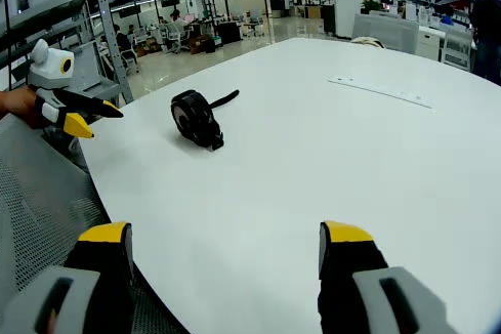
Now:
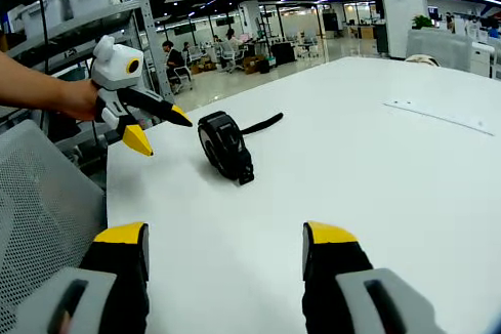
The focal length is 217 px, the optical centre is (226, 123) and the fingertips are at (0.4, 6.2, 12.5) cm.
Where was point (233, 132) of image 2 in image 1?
[204, 107]
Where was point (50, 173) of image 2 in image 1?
[38, 162]
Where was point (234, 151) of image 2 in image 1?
[206, 122]
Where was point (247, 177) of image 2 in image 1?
[219, 143]
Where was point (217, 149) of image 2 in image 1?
[192, 121]
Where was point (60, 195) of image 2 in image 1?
[55, 179]
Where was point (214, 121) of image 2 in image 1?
[188, 98]
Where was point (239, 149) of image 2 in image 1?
[209, 120]
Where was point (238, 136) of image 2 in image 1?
[208, 110]
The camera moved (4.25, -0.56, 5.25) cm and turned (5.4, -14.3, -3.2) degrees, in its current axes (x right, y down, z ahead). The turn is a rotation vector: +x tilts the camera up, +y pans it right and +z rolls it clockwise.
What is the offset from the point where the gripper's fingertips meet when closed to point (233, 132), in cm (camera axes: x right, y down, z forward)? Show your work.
Same point in image 1: (204, 107)
Lens distortion: small
With the camera's turn undone = (204, 107) rotated by (-5.4, 14.3, 3.2) degrees = (259, 128)
Parallax in x = 259 - 233 = 26 px
Pixels from centre = 259 - 226 = 33 px
Depth = (focal length · move right - pixels from centre · move ahead) / parallax = (217 · 4.25 - 33 · 5.25) / 26 = (922.25 - 173.25) / 26 = 749 / 26 = 28.8 cm
Right of the camera = (x - centre x) · depth / focal length = (233 - 226) · 28.8 / 217 = 0.9 cm
Down from the camera = (y - centre y) · depth / focal length = (132 - 123) · 28.8 / 217 = 1.2 cm
Offset = (right, down, depth) - fingertips = (0.9, 1.2, 28.8) - (0.4, 6.2, 12.5) = (0.5, -5.0, 16.3) cm
Would the fingertips close on that exact spot? no
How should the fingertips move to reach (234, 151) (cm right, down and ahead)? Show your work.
Same point in image 1: (206, 122)
Lens distortion: small
With the camera's turn undone = (206, 122) rotated by (-5.4, 14.3, 3.2) degrees = (260, 143)
Parallax in x = 260 - 234 = 26 px
Pixels from centre = 260 - 226 = 34 px
Depth = (focal length · move right - pixels from centre · move ahead) / parallax = (217 · 4.25 - 34 · 5.25) / 26 = (922.25 - 178.5) / 26 = 743.75 / 26 = 28.6 cm
Right of the camera ≈ 0.9 cm
Down from the camera ≈ 3.7 cm
Offset = (right, down, depth) - fingertips = (0.9, 3.7, 28.6) - (0.4, 6.2, 12.5) = (0.5, -2.5, 16.1) cm
Would the fingertips close on that exact spot? no
